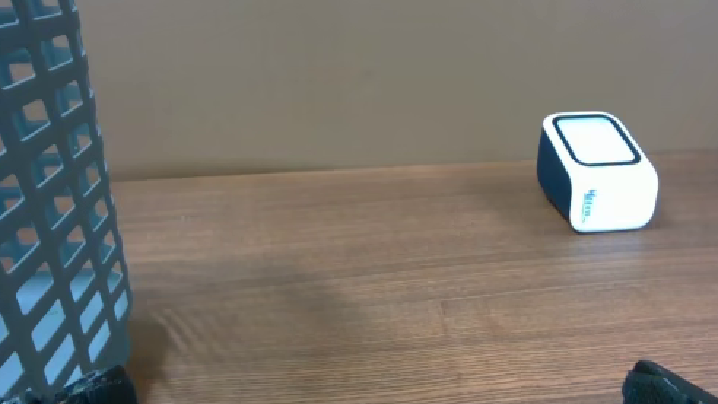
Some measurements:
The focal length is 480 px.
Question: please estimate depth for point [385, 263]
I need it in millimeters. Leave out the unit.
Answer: 429

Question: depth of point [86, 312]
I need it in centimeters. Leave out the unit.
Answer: 26.7

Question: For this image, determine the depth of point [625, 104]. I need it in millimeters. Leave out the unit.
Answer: 599

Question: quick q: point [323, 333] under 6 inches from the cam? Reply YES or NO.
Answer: NO

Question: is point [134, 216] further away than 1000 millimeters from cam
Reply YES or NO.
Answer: NO

